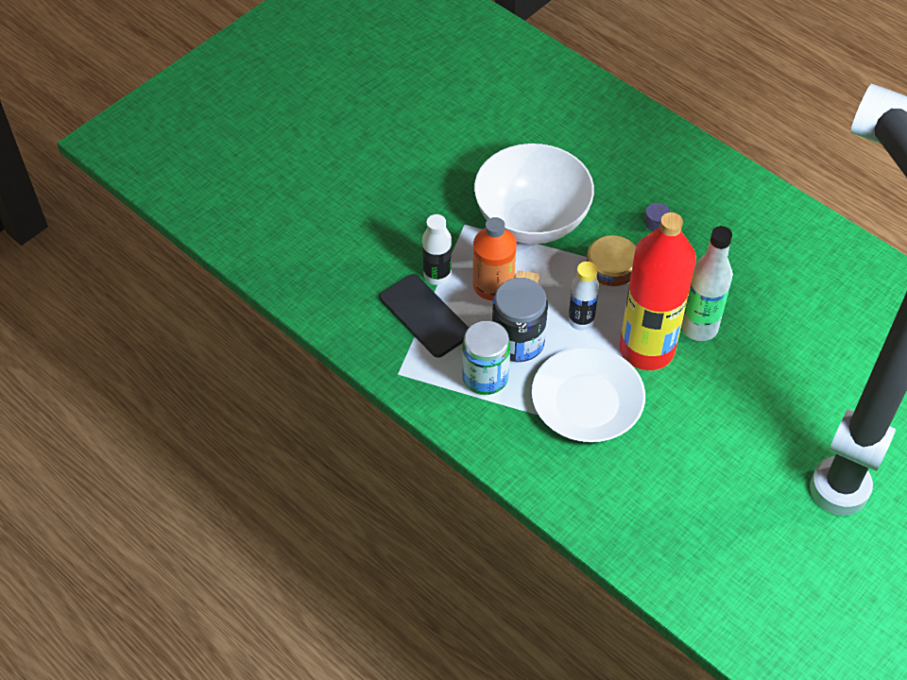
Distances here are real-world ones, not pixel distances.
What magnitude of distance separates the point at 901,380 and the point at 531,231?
2.472 ft

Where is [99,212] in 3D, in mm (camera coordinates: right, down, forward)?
(-820, -294, 3227)

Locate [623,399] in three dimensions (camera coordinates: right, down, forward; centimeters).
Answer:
(26.0, 9.1, 213.6)

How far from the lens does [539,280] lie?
2.241 m

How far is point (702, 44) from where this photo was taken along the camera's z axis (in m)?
3.538

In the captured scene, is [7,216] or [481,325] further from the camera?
[7,216]

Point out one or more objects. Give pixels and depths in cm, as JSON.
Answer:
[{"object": "plate", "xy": [589, 394], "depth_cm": 214.4}, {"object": "bottle", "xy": [584, 297], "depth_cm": 214.5}]

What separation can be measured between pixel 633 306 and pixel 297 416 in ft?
3.434

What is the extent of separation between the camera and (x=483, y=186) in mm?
2327

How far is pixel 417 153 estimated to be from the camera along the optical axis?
2437mm

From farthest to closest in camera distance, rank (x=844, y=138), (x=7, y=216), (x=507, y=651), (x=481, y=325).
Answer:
1. (x=844, y=138)
2. (x=7, y=216)
3. (x=507, y=651)
4. (x=481, y=325)

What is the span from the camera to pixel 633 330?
6.922ft

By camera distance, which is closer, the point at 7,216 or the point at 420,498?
the point at 420,498

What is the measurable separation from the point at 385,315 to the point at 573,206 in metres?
0.375

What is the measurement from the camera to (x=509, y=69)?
2.555 metres

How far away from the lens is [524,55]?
2.576 meters

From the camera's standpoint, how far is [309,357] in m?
2.993

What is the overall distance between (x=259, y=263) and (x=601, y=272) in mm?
562
